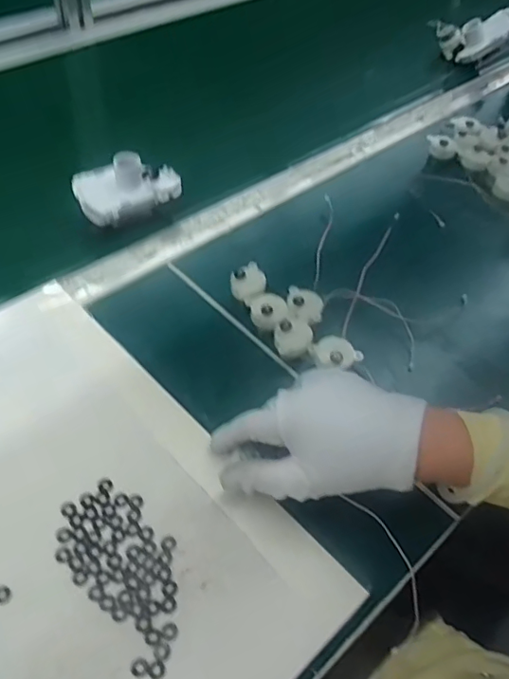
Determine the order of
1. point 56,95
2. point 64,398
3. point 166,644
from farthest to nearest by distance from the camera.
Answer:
point 56,95, point 64,398, point 166,644

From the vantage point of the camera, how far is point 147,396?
434mm

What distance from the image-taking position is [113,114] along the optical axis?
895 mm

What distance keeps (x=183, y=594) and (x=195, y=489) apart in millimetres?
75

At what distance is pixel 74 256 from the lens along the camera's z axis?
36.07 inches

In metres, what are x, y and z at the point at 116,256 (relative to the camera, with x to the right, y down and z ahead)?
(-0.140, -0.081, 0.538)

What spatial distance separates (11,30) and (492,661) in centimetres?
102.1

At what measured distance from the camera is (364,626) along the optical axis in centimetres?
33.9

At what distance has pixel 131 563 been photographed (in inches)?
13.52

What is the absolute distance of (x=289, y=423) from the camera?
35.1 centimetres

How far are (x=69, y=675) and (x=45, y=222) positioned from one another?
30.12 inches

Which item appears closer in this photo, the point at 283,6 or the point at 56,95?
the point at 283,6

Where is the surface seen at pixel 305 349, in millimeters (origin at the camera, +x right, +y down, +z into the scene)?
(42, 10, 453)

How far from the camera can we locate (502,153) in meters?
0.675

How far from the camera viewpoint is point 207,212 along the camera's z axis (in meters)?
0.588

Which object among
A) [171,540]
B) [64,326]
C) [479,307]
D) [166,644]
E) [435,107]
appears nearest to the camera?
[166,644]

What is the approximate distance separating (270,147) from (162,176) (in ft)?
1.128

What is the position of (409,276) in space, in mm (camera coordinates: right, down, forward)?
(156, -62, 561)

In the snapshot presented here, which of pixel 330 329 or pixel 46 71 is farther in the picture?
pixel 46 71

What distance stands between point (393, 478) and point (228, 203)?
0.376 m

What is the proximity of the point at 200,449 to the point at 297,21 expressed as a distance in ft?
2.128

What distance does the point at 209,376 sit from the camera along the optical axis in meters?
0.455

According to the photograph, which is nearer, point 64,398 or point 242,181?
point 64,398
